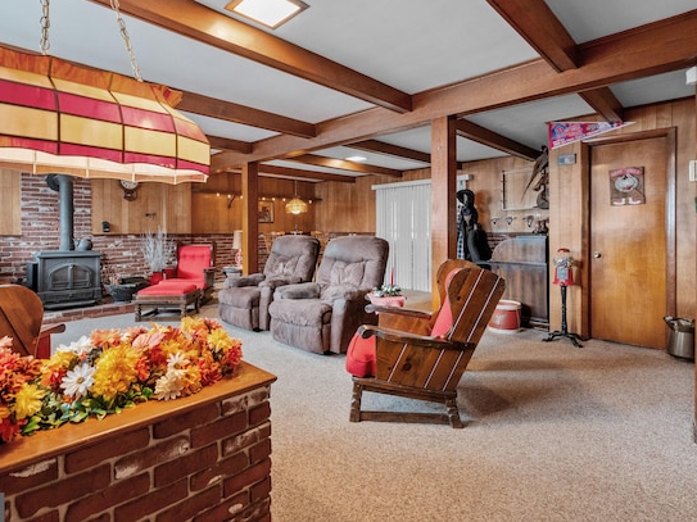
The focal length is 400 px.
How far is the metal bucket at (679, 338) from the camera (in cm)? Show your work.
Edge pixels: (679, 317), (679, 359)
Real size ≈ 36.0 cm
Size in the image = 359 - 317 = 42 px
Depth = focal length × real size / size in the image = 400 × 36.0 / 42 = 342.9 cm
